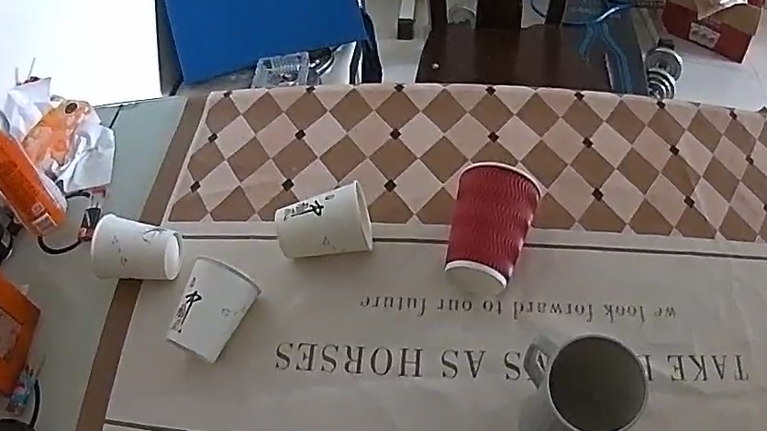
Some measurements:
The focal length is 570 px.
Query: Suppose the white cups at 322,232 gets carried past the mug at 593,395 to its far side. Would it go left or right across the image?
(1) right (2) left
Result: 1
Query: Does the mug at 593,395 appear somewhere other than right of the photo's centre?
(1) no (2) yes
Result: 1
